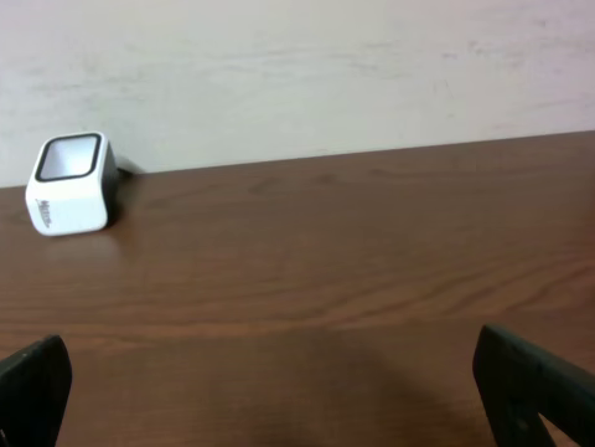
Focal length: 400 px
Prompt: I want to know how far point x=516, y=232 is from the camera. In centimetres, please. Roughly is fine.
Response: 43 cm

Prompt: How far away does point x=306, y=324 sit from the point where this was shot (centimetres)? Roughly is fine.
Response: 33 cm

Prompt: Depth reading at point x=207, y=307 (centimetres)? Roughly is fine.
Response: 35 cm

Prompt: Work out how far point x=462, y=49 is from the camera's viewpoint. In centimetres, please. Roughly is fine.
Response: 56 cm

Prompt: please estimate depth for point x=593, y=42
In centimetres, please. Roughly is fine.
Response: 58 cm

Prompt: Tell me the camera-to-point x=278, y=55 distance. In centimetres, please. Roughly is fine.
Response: 54 cm

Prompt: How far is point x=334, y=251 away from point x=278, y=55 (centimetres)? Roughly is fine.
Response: 29 cm

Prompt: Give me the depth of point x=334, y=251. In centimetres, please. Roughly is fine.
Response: 41 cm

